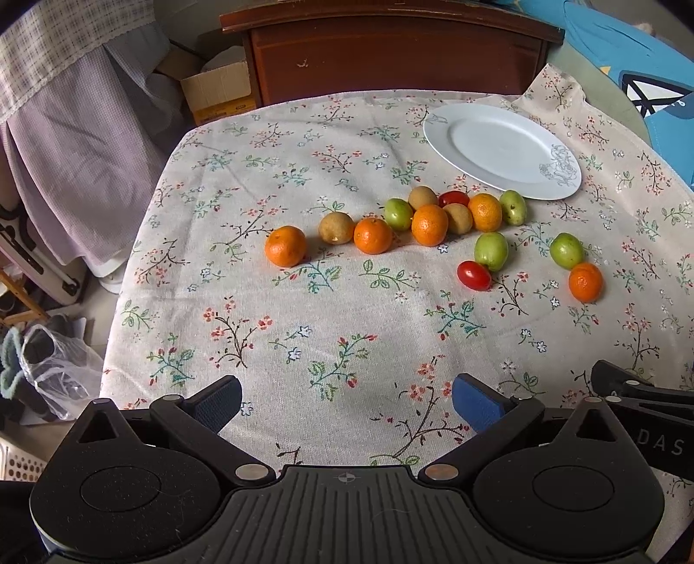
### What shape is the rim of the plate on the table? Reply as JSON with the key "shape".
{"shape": "round"}

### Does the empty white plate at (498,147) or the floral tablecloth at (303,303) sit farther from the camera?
The empty white plate

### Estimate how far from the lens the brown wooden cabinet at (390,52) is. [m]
About 0.343 m

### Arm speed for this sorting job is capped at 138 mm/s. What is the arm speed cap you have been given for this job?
138 mm/s

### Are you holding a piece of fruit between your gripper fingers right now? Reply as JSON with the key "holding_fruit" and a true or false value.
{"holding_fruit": false}

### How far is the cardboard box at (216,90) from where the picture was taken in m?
About 0.446 m

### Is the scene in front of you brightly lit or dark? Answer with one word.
Bright

